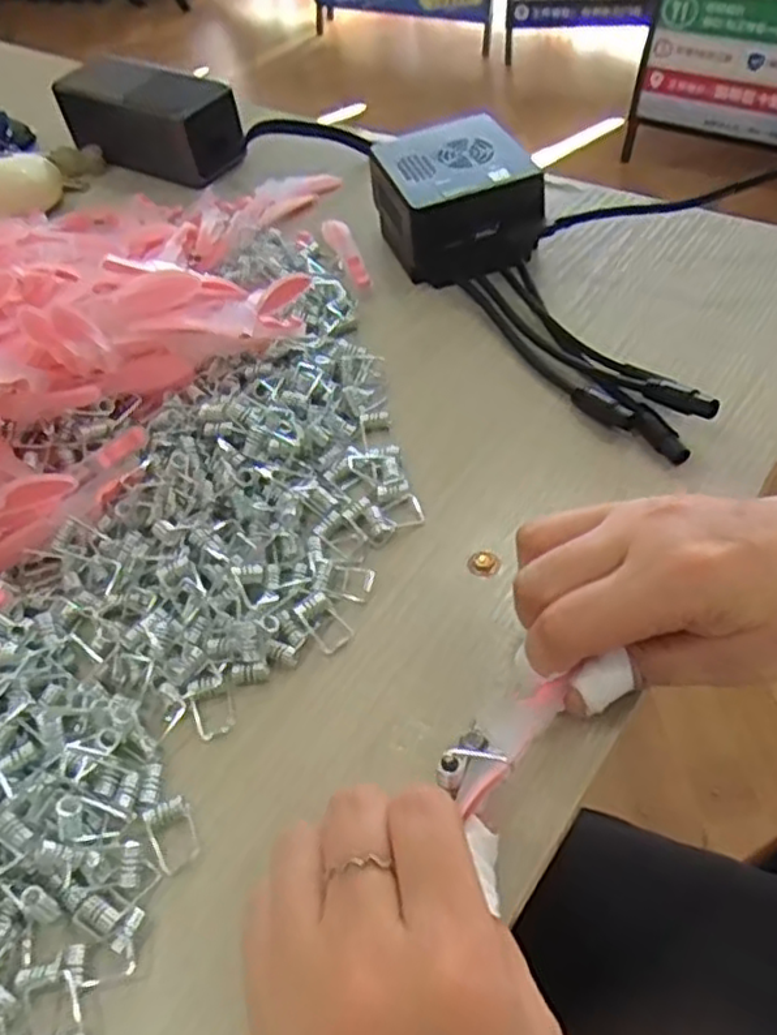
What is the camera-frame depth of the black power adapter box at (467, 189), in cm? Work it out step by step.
Edges: (379, 224), (543, 175)
Physical size parallel to the image plane ≈ 9.4 cm
Size in the image = √((543 − 379)² + (224 − 175)²) = 171 px
Focal length ≈ 810 px
Distance = focal length × physical size / size in the image = 810 × 9.4 / 171 = 44.5 cm
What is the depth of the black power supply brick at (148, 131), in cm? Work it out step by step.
Edges: (51, 89), (245, 147)
Physical size parallel to the image plane ≈ 13.8 cm
Size in the image = √((245 − 51)² + (147 − 89)²) = 202 px
Distance = focal length × physical size / size in the image = 810 × 13.8 / 202 = 55.3 cm
